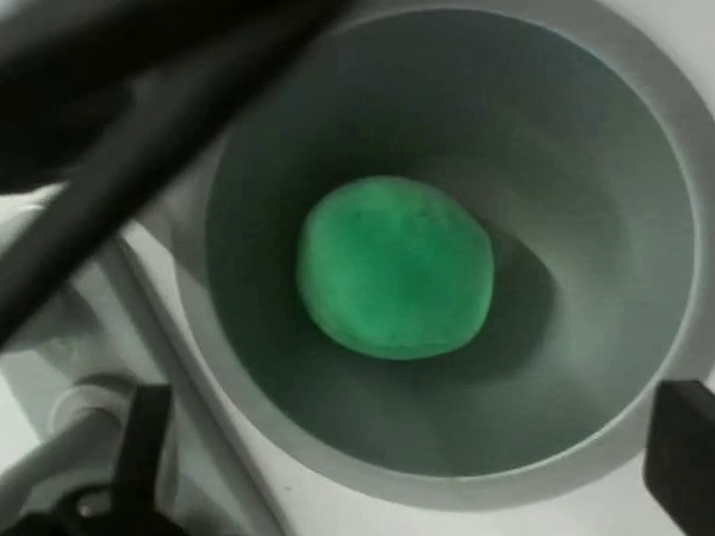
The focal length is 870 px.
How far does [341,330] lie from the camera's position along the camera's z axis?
0.29 meters

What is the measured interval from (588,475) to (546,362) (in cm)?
3.7

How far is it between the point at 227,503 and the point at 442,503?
7.3cm

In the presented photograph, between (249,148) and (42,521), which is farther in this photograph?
(249,148)

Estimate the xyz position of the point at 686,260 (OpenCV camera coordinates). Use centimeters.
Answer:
(9.0, -0.2, 25.5)

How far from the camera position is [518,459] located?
27.9cm

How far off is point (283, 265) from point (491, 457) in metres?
0.09

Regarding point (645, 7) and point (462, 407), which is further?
point (462, 407)

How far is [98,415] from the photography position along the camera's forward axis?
28.1 cm

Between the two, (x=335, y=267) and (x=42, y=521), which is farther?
(x=335, y=267)

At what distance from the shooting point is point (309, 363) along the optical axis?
29.8 centimetres

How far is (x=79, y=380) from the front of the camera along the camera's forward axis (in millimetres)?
288

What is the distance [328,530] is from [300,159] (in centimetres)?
12.8

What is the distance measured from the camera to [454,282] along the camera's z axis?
27.5cm

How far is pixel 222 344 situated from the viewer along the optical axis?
0.952ft

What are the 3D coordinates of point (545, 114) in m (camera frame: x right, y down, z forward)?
(0.053, -0.044, 0.264)

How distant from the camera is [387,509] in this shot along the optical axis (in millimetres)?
293
